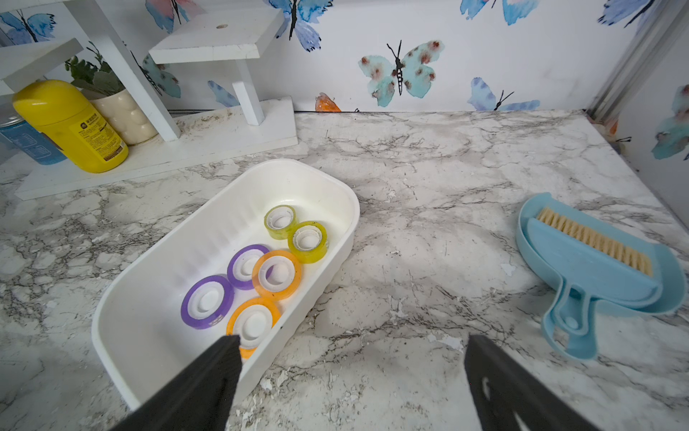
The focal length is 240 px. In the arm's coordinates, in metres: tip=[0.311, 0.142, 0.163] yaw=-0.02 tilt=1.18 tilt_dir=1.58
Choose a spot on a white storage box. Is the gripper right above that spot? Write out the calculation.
White storage box: at (147, 344)
Spot straight below the gripper: (360, 400)
Offset right in the picture ≈ -0.192 m
Offset up in the picture ≈ 0.034 m
Picture right, in the arm's axes = (cos(yaw), sin(yaw)) = (cos(-0.02), sin(-0.02)) = (1.000, -0.020)
Picture up, in the arm's axes = (-sin(yaw), cos(yaw)) = (0.020, 1.000)
Move = offset right × picture right + offset up × picture up = -0.192 × (1.000, -0.020) + 0.034 × (0.020, 1.000) = (-0.191, 0.038) m
Target = tip + move = (0.311, 0.142) + (-0.191, 0.038) = (0.120, 0.180) m
Distance to move = √((-0.191)² + 0.038²) = 0.195 m
Lined up (within 0.02 m)? 0.195 ≥ 0.02, so no
